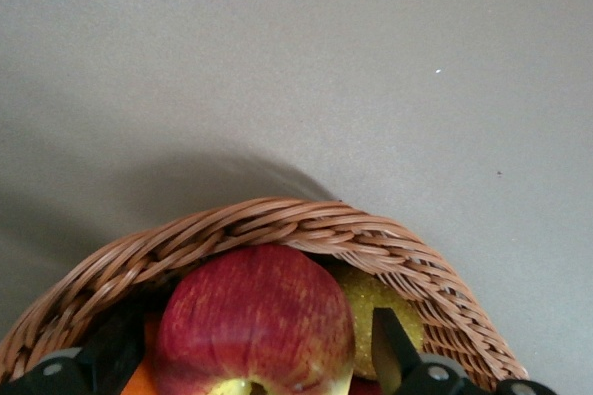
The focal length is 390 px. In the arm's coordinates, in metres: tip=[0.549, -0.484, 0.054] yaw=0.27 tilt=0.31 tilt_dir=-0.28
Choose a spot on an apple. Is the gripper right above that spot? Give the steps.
Apple: pixel (256, 343)
Spot straight below the gripper: (258, 329)
Error right in the picture ≈ -0.008 m
Error up in the picture ≈ 0.026 m (as if seen from straight overhead; perspective puts the point's pixel below the landing spot)
Picture right, in the arm's axes = (cos(yaw), sin(yaw)) = (cos(0.27), sin(0.27)) = (0.964, 0.267)
Picture up, in the arm's axes = (-sin(yaw), cos(yaw)) = (-0.267, 0.964)
Move = error right × picture right + error up × picture up = -0.008 × (0.964, 0.267) + 0.026 × (-0.267, 0.964) = (-0.015, 0.023) m
Goal = tip + move = (0.549, -0.484) + (-0.015, 0.023) = (0.534, -0.461) m
Distance to move = √((-0.015)² + 0.023²) = 0.027 m
Lined up (within 0.02 m)? 0.027 ≥ 0.02, so no
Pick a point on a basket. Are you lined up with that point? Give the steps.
Basket: pixel (141, 264)
Spot straight below the gripper: (258, 329)
Error right in the picture ≈ -0.043 m
Error up in the picture ≈ 0.040 m
Picture right, in the arm's axes = (cos(yaw), sin(yaw)) = (cos(0.27), sin(0.27)) = (0.964, 0.267)
Picture up, in the arm's axes = (-sin(yaw), cos(yaw)) = (-0.267, 0.964)
Move = error right × picture right + error up × picture up = -0.043 × (0.964, 0.267) + 0.040 × (-0.267, 0.964) = (-0.052, 0.027) m
Goal = tip + move = (0.549, -0.484) + (-0.052, 0.027) = (0.497, -0.457) m
Distance to move = √((-0.052)² + 0.027²) = 0.059 m
Lined up (within 0.02 m)? 0.059 ≥ 0.02, so no
